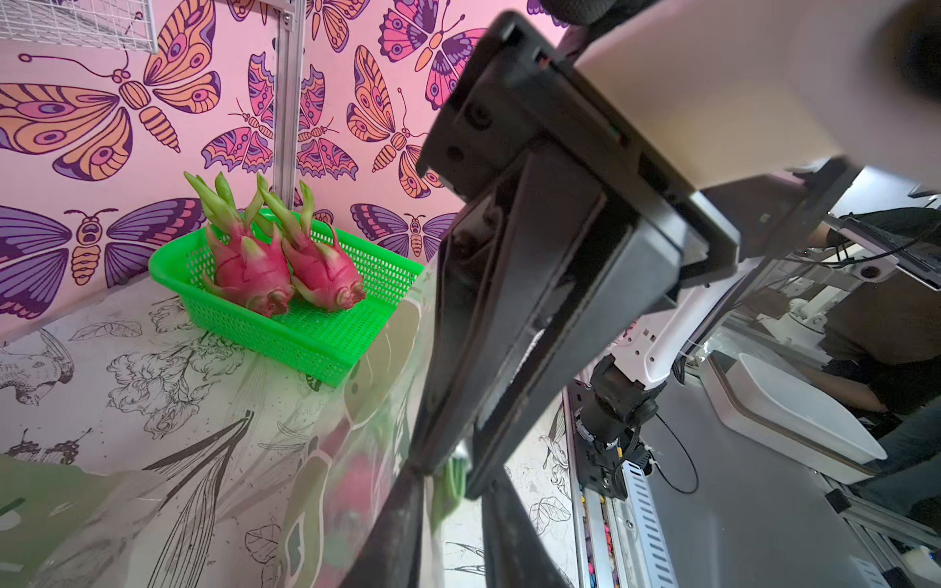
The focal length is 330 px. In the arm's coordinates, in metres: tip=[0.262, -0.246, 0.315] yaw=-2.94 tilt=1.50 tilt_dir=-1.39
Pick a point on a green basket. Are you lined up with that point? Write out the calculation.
Green basket: pixel (299, 344)
Spot straight below the gripper: (455, 474)
Gap right in the picture ≈ -0.136 m
Gap up in the picture ≈ 0.249 m
Picture right, in the arm's axes = (cos(yaw), sin(yaw)) = (cos(-2.94), sin(-2.94)) = (-0.980, -0.200)
Picture up, in the arm's axes = (-sin(yaw), cos(yaw)) = (0.200, -0.980)
Move = gap right × picture right + gap up × picture up = -0.136 × (-0.980, -0.200) + 0.249 × (0.200, -0.980) = (0.183, -0.217) m
New position = tip + move = (0.262, -0.246) + (0.183, -0.217) = (0.445, -0.463) m
Distance to move = √(0.183² + (-0.217)²) = 0.284 m
Lined up (within 0.02 m)? 0.284 ≥ 0.02, so no
